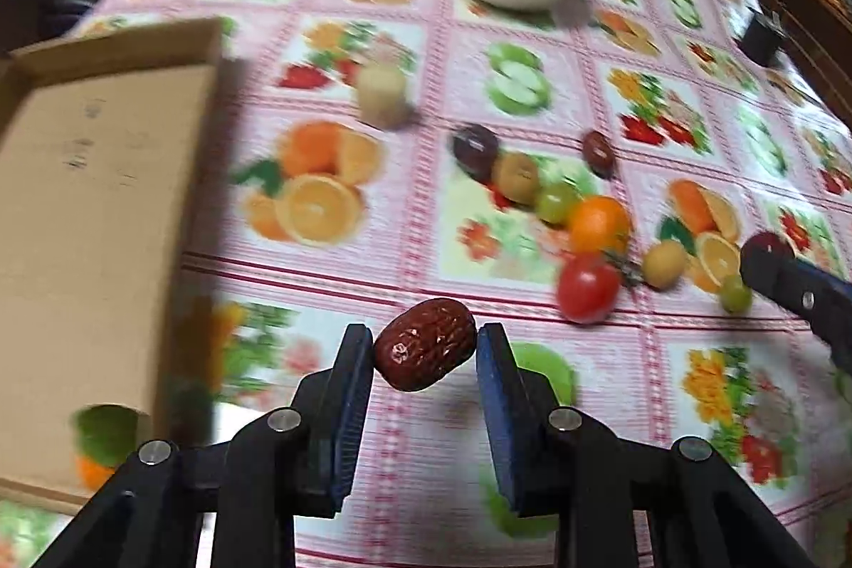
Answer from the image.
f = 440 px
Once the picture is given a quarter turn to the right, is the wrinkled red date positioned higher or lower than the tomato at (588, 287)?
higher
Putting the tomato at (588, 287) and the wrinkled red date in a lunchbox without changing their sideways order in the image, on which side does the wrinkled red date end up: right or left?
left
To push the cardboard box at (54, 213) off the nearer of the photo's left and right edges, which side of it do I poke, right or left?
right
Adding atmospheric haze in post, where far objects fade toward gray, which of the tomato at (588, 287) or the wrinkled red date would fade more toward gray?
the tomato
